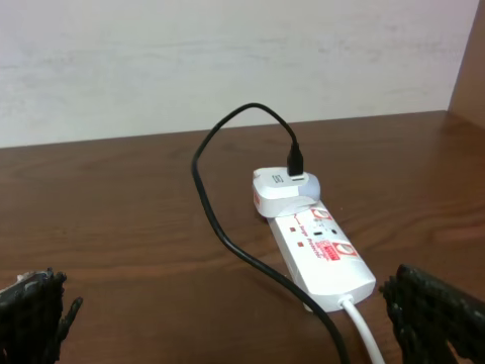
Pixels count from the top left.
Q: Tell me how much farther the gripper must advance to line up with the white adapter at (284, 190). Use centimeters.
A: Close to 23.3 cm.
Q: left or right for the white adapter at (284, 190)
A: That's right.
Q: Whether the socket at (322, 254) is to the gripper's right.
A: Yes
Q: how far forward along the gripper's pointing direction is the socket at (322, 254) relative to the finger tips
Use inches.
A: About 6.8 in.
